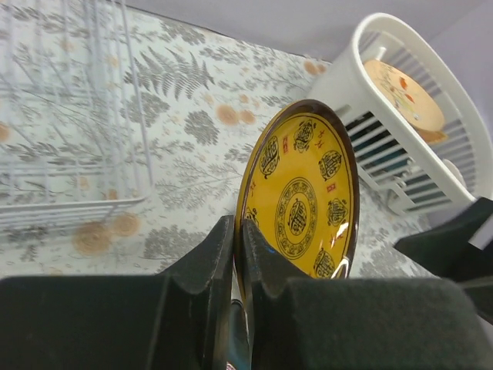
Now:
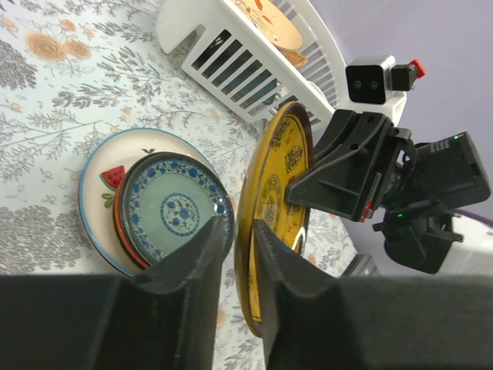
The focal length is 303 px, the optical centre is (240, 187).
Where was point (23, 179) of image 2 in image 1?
[198, 212]
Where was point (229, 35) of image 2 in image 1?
[372, 115]
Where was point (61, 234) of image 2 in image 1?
hidden
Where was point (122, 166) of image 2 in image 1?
hidden
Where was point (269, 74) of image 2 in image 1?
[404, 152]
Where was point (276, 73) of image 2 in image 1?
[410, 152]
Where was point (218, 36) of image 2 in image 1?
[362, 115]
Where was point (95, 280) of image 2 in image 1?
on the gripper
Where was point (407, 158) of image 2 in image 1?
out of view
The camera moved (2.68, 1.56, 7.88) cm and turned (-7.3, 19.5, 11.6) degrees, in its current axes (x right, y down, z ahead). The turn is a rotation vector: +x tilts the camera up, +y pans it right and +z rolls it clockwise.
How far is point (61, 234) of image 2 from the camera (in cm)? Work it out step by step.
In image 1: hidden, so can't triangulate
Depth ~ 31.0 cm
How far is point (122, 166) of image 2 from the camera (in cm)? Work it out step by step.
In image 1: hidden, so can't triangulate
Depth ~ 36.6 cm
